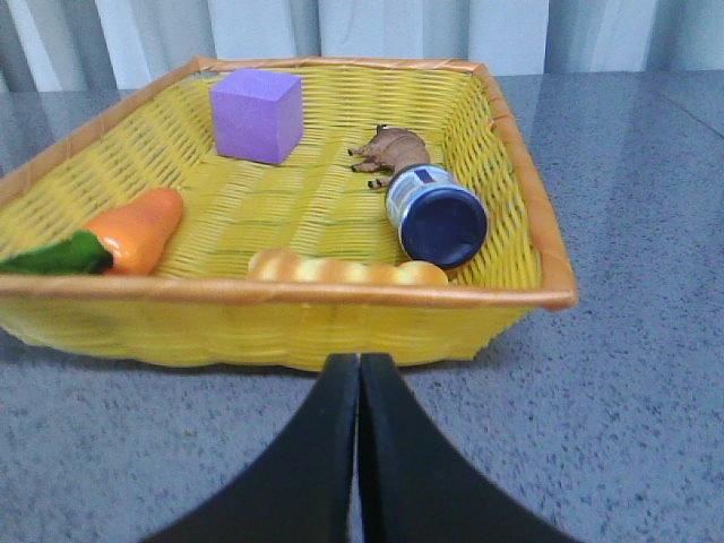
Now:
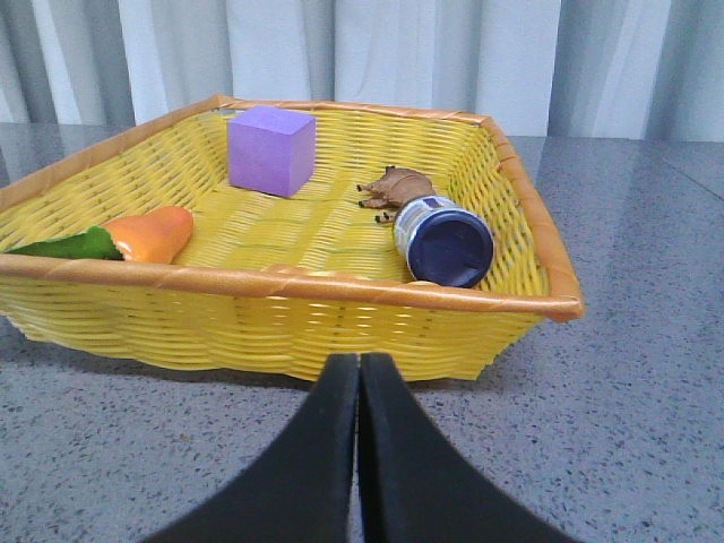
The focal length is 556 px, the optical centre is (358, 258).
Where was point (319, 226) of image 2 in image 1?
[311, 196]
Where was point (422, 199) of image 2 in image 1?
[414, 170]
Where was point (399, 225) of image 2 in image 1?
[391, 199]
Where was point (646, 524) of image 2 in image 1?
[640, 498]
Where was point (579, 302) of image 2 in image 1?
[572, 293]
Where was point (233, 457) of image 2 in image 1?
[237, 451]
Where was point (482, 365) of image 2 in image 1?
[478, 348]
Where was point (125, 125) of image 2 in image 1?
[106, 89]
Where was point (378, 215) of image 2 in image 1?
[371, 180]
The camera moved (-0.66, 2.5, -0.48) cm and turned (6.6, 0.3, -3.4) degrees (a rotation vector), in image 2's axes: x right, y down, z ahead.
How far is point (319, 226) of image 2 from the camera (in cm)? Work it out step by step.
Same point in image 1: (311, 196)
Lens distortion: small
With the camera's turn undone = (311, 196) rotated by (-6.6, -0.3, 3.4) degrees = (310, 258)
Shift in y = 258 - 226 = 32 px
Pixels from centre = 258 - 258 = 0 px
Depth = (focal length * move down - pixels from centre * move ahead) / shift = (556 * 2.5 - 0 * (-0.48)) / 32 = (1390 - 0) / 32 = 1390 / 32 = 43.4 cm
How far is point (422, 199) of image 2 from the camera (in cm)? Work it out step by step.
Same point in image 1: (414, 170)
Lens distortion: small
With the camera's turn undone = (414, 170) rotated by (-6.6, -0.3, 3.4) degrees = (414, 238)
Shift in y = 238 - 199 = 39 px
Pixels from centre = 238 - 258 = -20 px
Depth = (focal length * move down - pixels from centre * move ahead) / shift = (556 * 2.5 - (-20) * (-0.48)) / 39 = (1390 - 9.6) / 39 = 1380.4 / 39 = 35.4 cm
